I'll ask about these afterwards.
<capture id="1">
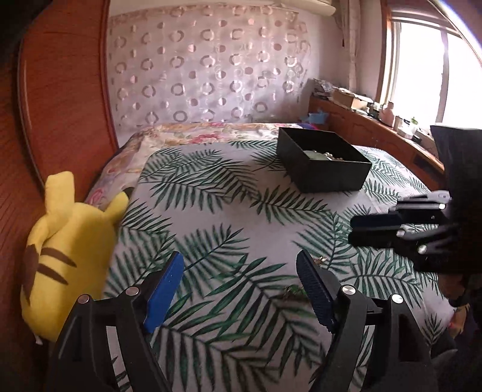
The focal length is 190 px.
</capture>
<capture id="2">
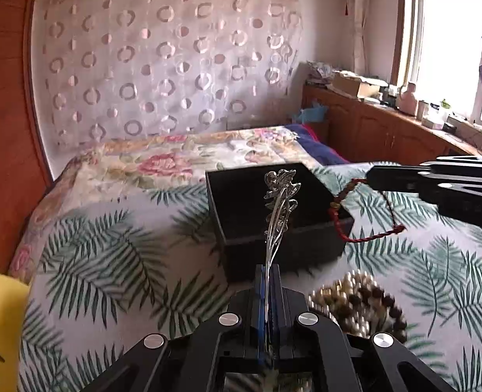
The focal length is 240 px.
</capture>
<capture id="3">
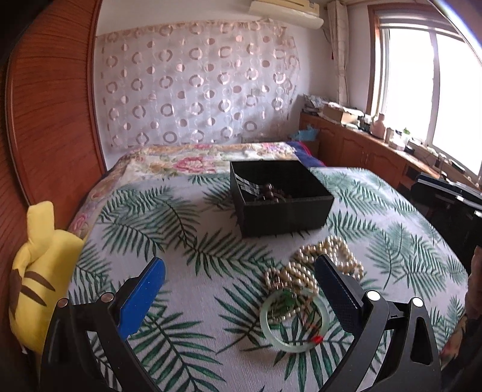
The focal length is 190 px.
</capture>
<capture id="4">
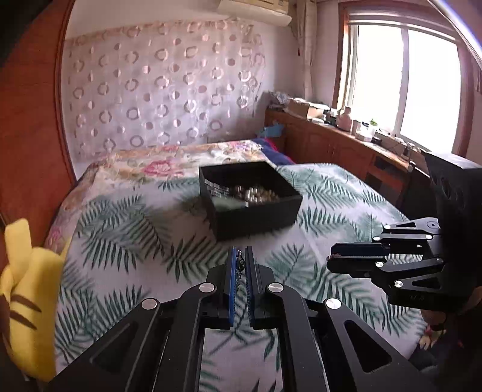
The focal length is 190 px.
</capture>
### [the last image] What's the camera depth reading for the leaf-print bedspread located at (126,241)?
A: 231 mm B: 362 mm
A

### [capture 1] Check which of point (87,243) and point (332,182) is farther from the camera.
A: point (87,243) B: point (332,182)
A

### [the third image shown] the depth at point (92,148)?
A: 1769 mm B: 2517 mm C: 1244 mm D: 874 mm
D

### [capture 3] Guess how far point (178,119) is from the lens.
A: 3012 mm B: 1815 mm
B

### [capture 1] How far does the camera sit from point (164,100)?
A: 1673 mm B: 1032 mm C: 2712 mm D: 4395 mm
A

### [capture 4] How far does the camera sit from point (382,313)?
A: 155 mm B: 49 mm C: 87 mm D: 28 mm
A

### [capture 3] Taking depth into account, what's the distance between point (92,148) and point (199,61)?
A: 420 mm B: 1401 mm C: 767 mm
B

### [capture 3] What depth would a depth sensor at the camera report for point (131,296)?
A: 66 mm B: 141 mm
A

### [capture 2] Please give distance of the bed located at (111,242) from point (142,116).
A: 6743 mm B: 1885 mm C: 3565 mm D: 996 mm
B

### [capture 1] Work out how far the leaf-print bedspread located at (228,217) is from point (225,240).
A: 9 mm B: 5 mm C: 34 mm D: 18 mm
C

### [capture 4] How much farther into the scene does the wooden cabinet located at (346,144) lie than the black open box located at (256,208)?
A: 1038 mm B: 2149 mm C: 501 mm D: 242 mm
A

